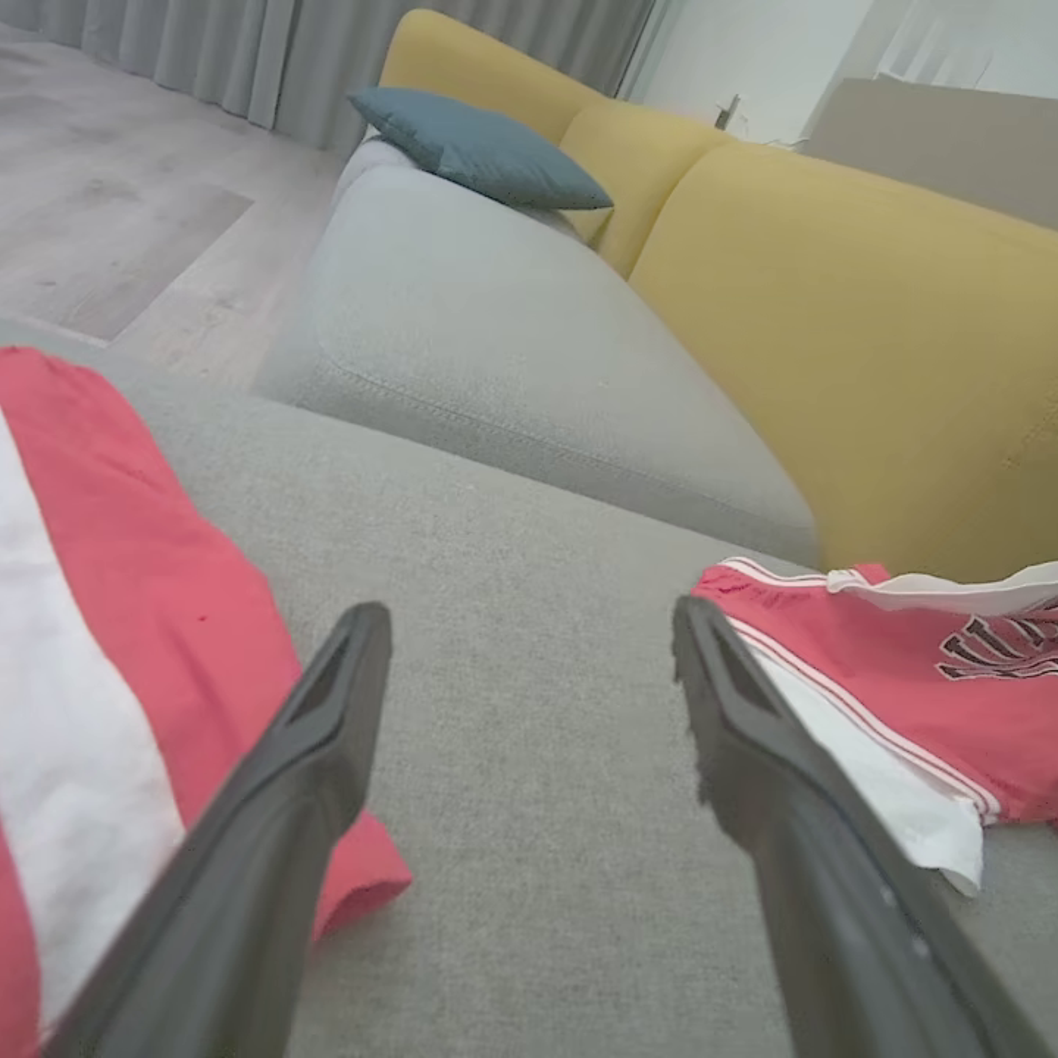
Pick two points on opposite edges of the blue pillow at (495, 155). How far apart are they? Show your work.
True span ~ 64.7 cm
Edge pixels: (352, 95), (611, 204)
Span in the image = sqrt((611 - 352)**2 + (204 - 95)**2) = 281 px
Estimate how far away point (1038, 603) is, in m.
0.38
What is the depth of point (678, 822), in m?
0.24
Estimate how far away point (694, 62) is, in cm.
247.2
